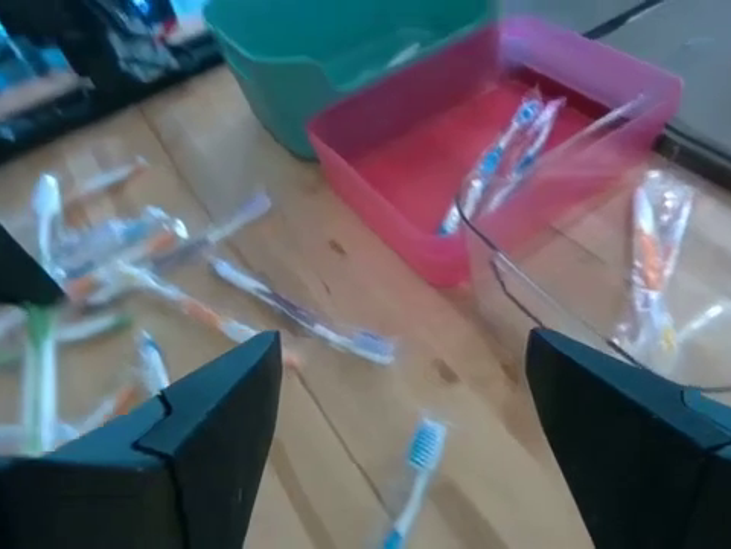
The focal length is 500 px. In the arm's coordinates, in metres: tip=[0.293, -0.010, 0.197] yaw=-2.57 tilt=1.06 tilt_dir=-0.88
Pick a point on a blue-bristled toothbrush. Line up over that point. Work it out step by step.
Blue-bristled toothbrush: pixel (427, 444)
Where the gripper would land: (465, 545)
Offset right in the picture ≈ -0.016 m
Offset up in the picture ≈ 0.051 m
Picture right, in the arm's axes = (cos(yaw), sin(yaw)) = (cos(-2.57), sin(-2.57)) = (-0.841, -0.541)
Picture up, in the arm's axes = (-sin(yaw), cos(yaw)) = (0.541, -0.841)
Move = offset right × picture right + offset up × picture up = -0.016 × (-0.841, -0.541) + 0.051 × (0.541, -0.841) = (0.041, -0.034) m
Target = tip + move = (0.293, -0.010) + (0.041, -0.034) = (0.334, -0.044) m
Distance to move = √(0.041² + (-0.034)²) = 0.053 m
Lined up already (within 0.02 m)? 0.053 ≥ 0.02, so no
